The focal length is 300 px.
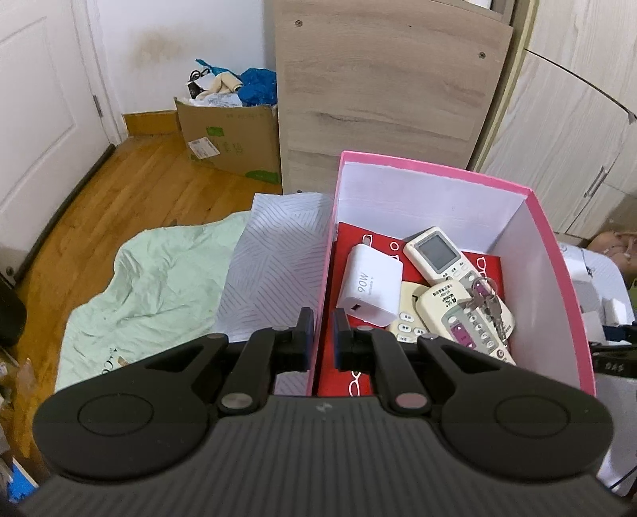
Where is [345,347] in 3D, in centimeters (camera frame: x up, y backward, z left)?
(-3.4, -9.6, -0.7)

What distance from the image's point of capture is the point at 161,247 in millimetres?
671

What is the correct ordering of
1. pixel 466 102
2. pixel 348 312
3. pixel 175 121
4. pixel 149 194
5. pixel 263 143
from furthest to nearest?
1. pixel 175 121
2. pixel 149 194
3. pixel 263 143
4. pixel 466 102
5. pixel 348 312

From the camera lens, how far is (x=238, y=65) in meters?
0.838

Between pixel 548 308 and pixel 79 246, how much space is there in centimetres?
111.3

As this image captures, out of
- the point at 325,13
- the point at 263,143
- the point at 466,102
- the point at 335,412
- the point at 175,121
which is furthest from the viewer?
the point at 175,121

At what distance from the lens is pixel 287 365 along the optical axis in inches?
3.75

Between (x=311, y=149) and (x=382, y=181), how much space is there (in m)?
0.448

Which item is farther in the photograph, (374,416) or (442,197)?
(442,197)

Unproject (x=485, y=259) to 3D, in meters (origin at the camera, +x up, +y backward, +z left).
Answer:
(-0.016, -0.303, -0.183)

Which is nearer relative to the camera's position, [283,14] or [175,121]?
[283,14]

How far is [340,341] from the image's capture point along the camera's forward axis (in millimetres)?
99

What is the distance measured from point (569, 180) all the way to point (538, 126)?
200 mm

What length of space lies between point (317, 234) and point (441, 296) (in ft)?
0.495

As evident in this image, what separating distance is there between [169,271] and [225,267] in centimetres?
14.9

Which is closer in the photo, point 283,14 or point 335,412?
point 335,412

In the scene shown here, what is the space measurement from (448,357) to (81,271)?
958mm

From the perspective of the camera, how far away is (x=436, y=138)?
0.590 meters

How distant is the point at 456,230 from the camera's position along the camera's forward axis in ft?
1.008

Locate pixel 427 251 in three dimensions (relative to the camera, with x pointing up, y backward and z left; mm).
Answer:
(-5, -288, -104)

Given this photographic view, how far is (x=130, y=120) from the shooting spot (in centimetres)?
105.9

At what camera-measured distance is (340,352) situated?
95 mm

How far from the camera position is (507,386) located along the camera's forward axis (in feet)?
0.185
